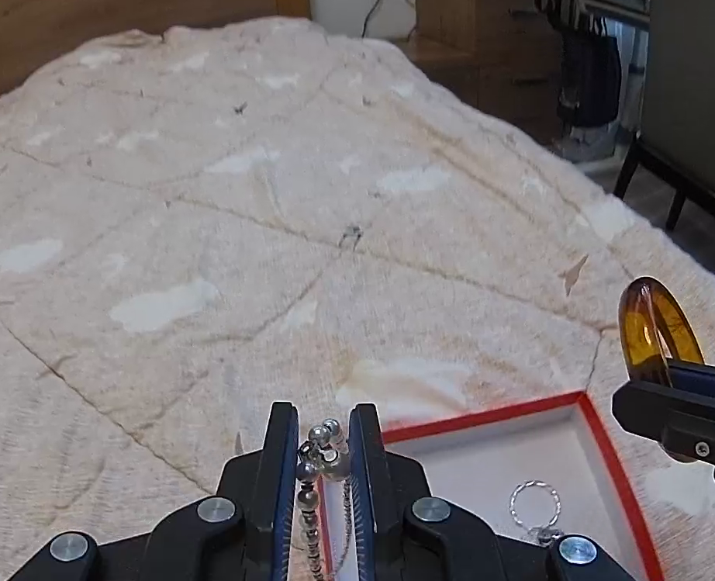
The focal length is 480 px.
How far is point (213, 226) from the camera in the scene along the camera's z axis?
58.0 centimetres

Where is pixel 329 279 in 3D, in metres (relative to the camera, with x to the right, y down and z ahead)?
(-0.028, -0.011, 0.495)

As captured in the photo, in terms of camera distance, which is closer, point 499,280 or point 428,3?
point 499,280

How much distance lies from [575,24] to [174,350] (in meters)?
1.591

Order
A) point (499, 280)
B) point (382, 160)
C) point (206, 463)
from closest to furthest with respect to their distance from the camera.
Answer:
point (206, 463)
point (499, 280)
point (382, 160)

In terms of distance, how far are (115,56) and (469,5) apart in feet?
3.737

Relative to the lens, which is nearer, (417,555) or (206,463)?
(417,555)

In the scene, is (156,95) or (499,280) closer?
(499,280)

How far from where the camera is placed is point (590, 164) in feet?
5.474

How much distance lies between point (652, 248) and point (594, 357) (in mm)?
189

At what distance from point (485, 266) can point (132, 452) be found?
15.00 inches

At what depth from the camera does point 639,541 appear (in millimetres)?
248

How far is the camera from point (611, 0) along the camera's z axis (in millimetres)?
1042

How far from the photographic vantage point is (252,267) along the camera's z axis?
51.9 centimetres

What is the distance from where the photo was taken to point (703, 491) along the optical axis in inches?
10.73

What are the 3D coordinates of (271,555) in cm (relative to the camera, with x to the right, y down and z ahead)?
(-1.4, 4.5, 7.1)

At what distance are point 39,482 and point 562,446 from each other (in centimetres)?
42.5

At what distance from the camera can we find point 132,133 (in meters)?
0.832

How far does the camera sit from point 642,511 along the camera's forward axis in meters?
0.252

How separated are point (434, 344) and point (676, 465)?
236mm

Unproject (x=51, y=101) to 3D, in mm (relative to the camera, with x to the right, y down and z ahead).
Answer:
(-752, -478, 943)

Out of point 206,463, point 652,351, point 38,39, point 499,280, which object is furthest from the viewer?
point 38,39

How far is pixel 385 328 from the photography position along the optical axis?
0.435 m
